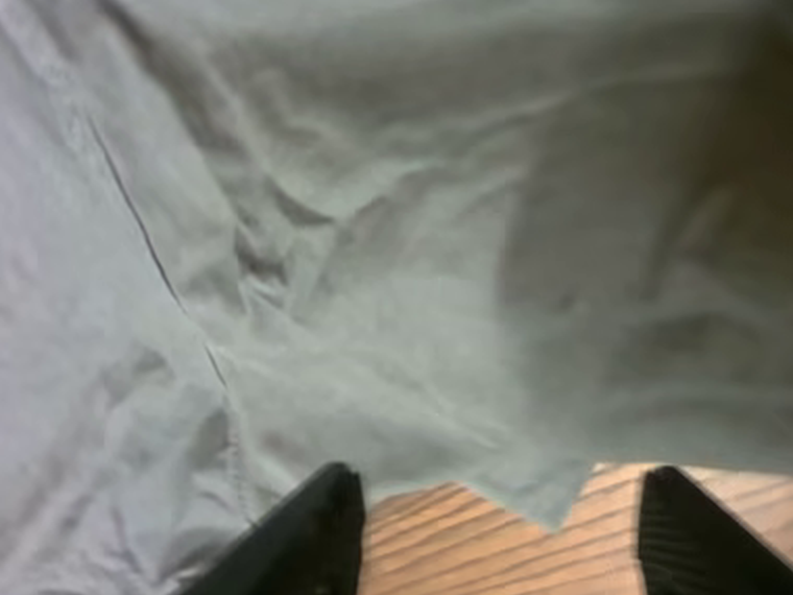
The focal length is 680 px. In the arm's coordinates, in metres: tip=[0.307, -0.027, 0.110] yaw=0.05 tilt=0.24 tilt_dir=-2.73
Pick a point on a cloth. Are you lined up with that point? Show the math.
Cloth: at (489, 182)
Spot straight below the gripper: (593, 179)
Offset right in the image: about -0.031 m
Offset up in the image: about -0.005 m
Image right, in the arm's axes = (cos(yaw), sin(yaw)) = (cos(0.05), sin(0.05)) = (0.999, 0.050)
Image up, in the arm's axes = (-sin(yaw), cos(yaw)) = (-0.050, 0.999)
Move = offset right * image right + offset up * image up = -0.031 * (0.999, 0.050) + (-0.005) * (-0.050, 0.999) = (-0.031, -0.007) m
Goal = tip + move = (0.307, -0.027) + (-0.031, -0.007) = (0.276, -0.034) m
Length of the move = sqrt((-0.031)^2 + (-0.007)^2) = 0.032 m
Lined up (within 0.02 m)? 0.032 >= 0.02, so no
